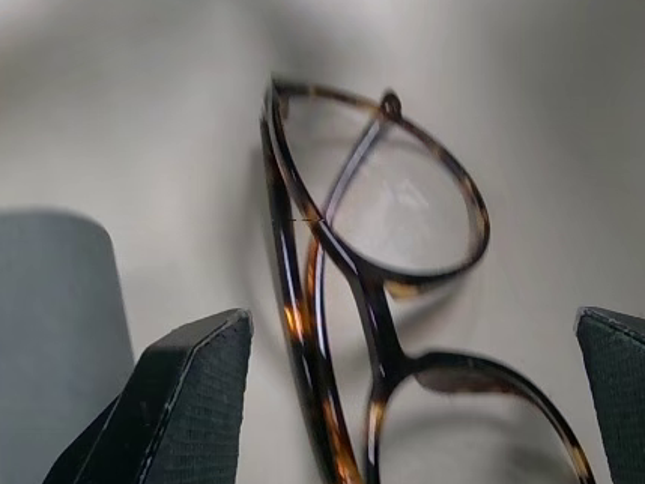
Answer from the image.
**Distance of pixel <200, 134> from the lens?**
0.154 meters

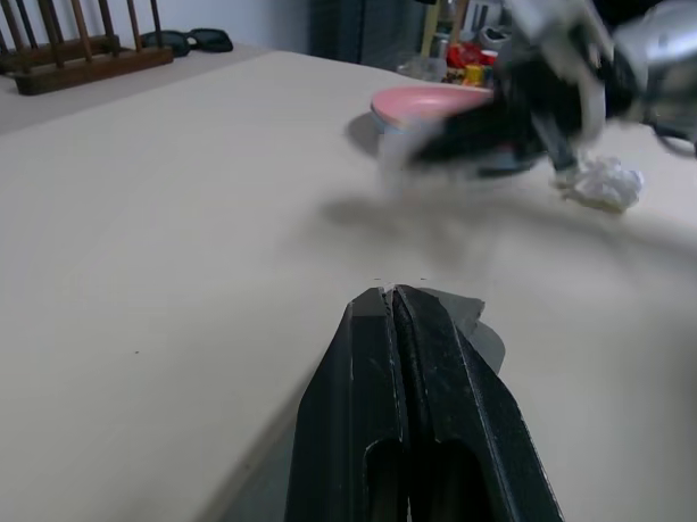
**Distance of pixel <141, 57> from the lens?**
0.605 meters

